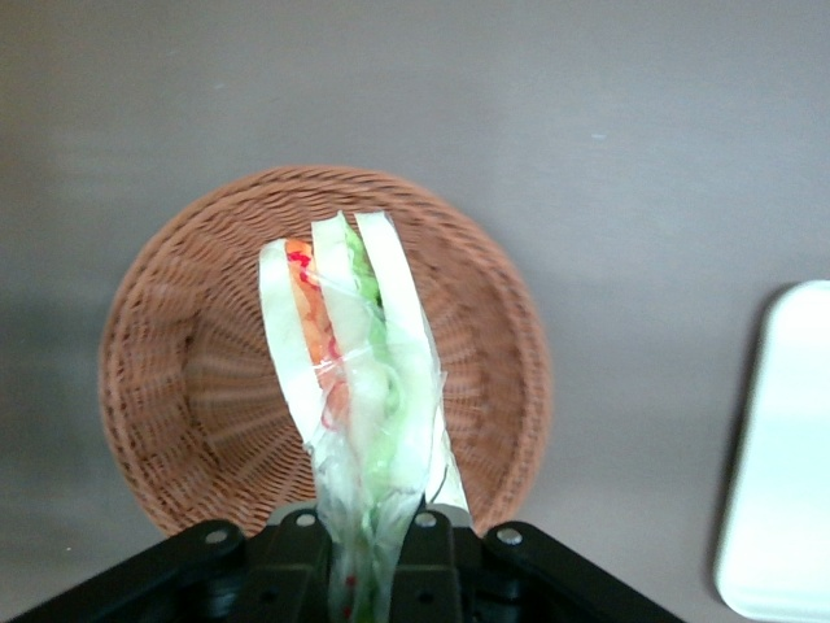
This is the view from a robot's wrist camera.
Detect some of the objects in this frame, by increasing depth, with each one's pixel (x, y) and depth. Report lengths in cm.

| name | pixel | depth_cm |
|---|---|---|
| brown wicker basket | [197, 422] | 37.2 |
| white rectangular object | [773, 565] | 39.2 |

